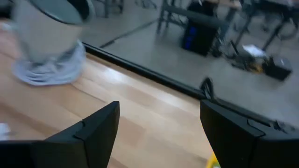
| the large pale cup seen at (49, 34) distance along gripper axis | 169 millimetres. |
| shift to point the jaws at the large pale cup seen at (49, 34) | Left: 178 millimetres / up: 42 millimetres. |
